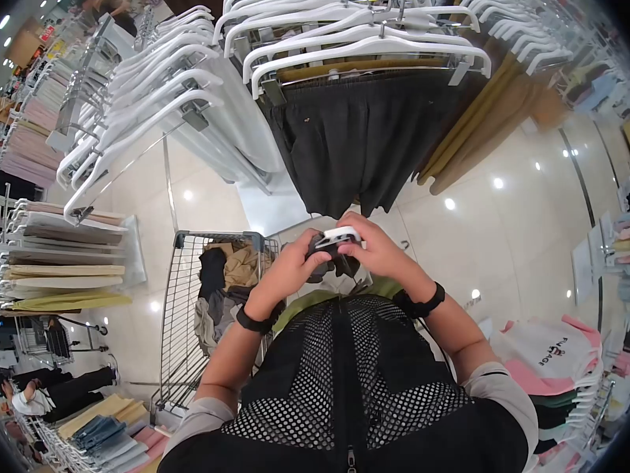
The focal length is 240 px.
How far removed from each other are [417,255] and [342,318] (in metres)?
1.309

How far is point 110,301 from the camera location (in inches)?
59.55

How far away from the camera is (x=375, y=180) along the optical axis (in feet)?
2.159

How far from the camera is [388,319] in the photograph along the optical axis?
428mm

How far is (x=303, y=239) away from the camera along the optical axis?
16.66 inches

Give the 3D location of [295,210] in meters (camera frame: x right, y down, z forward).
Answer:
(-0.117, -0.157, 1.487)

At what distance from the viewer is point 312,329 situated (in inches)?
15.38

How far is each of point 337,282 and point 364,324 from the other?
3.760 feet

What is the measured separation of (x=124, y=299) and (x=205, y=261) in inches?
49.27

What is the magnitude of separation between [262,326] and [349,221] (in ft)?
0.810

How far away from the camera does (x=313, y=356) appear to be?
1.058ft

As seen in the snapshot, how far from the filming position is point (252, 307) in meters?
0.404

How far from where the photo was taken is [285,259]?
1.377 ft

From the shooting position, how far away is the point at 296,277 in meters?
0.415

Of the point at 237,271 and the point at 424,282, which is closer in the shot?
the point at 424,282

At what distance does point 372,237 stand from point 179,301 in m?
0.816

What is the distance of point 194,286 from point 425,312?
0.913 m

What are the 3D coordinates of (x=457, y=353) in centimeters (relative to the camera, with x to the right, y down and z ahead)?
(29.1, 23.8, 38.9)

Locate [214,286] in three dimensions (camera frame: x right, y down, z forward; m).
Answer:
(-0.433, 0.216, 0.970)
